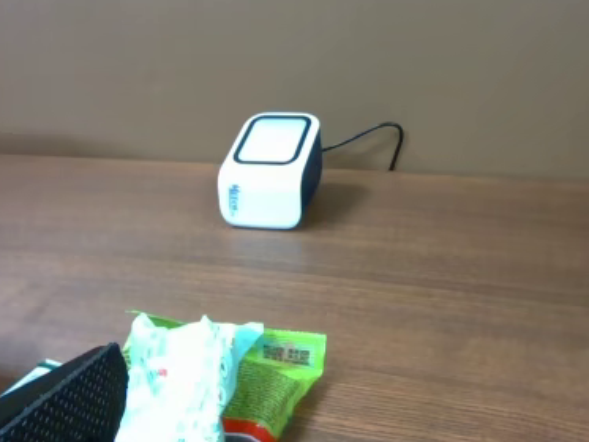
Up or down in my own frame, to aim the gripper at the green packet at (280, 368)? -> down
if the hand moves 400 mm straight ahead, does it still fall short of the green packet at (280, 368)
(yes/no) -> no
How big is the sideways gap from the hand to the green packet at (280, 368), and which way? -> 0.059 m to the left
